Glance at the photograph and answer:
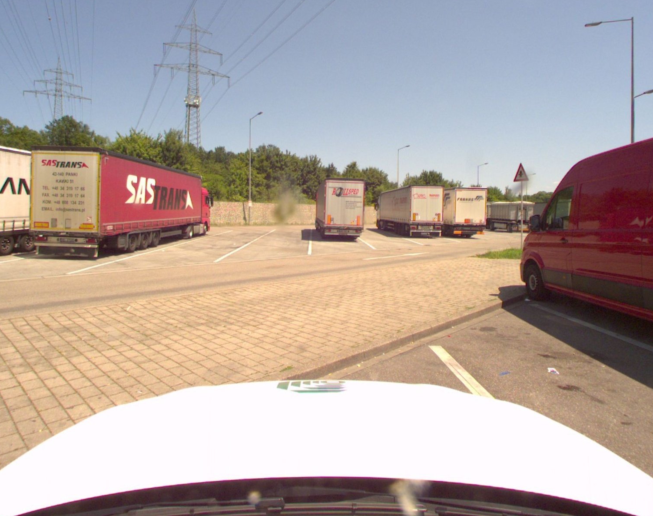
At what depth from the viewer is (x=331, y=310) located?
6736 millimetres

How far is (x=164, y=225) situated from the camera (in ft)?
69.1

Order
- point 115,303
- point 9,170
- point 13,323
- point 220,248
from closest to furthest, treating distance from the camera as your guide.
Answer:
point 13,323, point 115,303, point 9,170, point 220,248

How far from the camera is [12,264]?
44.7ft

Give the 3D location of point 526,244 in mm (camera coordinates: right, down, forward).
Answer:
(3954, -292, 8672)

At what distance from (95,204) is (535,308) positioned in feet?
45.1

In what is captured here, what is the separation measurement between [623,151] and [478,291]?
11.9ft

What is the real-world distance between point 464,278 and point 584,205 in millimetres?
4061

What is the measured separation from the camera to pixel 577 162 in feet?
22.7

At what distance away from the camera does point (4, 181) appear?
14.9 metres

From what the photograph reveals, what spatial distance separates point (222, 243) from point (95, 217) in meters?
9.47

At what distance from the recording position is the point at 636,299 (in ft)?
18.2

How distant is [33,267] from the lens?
13.0 m

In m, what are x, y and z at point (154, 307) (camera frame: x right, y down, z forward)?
(-2.77, 0.77, 6.65)

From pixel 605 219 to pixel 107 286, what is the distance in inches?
387

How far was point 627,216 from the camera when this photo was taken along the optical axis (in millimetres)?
5661

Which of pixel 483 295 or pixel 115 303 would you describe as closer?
pixel 115 303

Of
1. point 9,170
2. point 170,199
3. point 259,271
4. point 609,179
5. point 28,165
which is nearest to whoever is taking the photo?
point 609,179

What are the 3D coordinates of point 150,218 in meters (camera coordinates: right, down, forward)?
(-8.32, -1.85, 19.27)

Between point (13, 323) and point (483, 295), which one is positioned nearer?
point (13, 323)

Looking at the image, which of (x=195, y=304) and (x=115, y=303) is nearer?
(x=195, y=304)

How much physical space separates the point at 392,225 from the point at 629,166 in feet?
119

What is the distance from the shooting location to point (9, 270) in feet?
40.3
